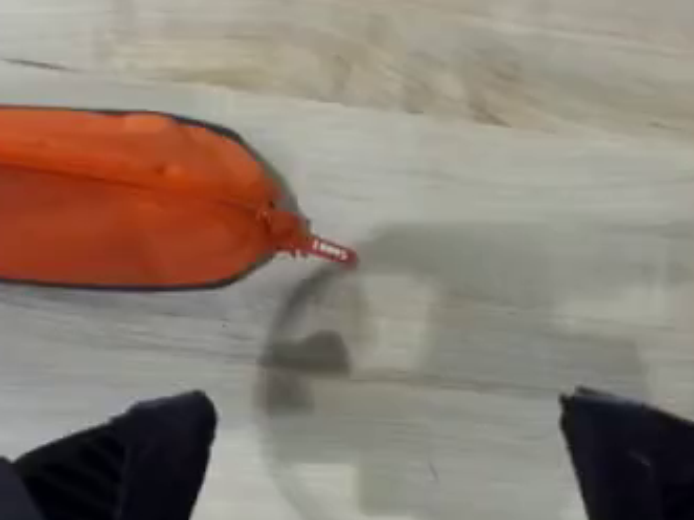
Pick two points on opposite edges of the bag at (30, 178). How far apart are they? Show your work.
True size ≈ 7.5 cm
Endpoints: (25, 281), (34, 107)
Apparent size = √((34 - 25)² + (281 - 107)²) = 174 px
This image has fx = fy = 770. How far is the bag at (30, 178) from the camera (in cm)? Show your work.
Distance from the camera = focal length × true size / apparent size = 770 × 7.5 / 174 = 33.2 cm
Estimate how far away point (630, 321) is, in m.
0.400
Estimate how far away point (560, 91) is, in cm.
38.9
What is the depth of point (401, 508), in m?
0.402
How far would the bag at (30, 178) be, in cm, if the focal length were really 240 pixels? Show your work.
Distance from the camera = focal length × true size / apparent size = 240 × 7.5 / 174 = 10.3 cm
